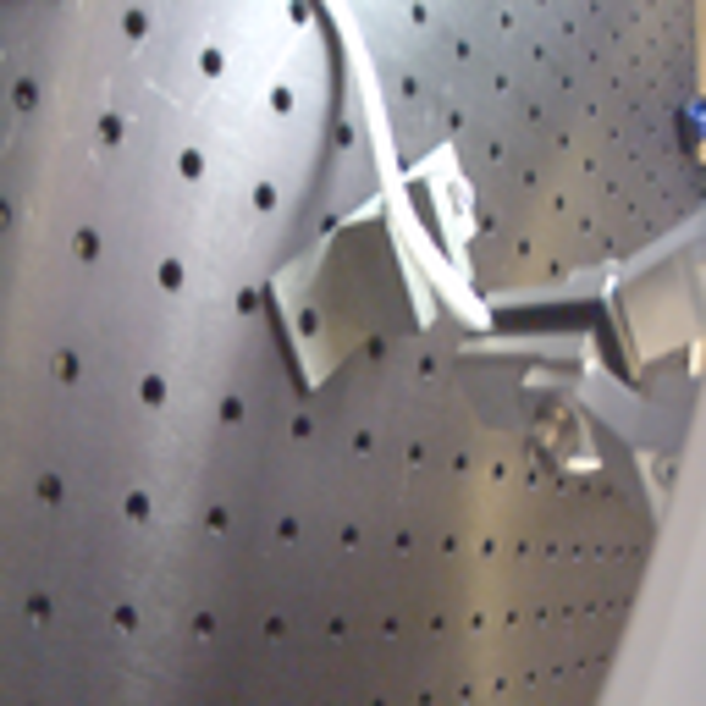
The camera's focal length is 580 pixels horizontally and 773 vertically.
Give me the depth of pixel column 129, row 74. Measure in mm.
Pixel column 129, row 74 sits about 143 mm away.

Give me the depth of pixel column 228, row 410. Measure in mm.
Pixel column 228, row 410 sits about 178 mm away.

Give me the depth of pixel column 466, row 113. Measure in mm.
Pixel column 466, row 113 sits about 222 mm away.

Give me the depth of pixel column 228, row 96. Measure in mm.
Pixel column 228, row 96 sits about 162 mm away.

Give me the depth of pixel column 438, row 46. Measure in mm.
Pixel column 438, row 46 sits about 212 mm away.

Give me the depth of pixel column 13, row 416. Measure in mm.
Pixel column 13, row 416 sits about 129 mm away.

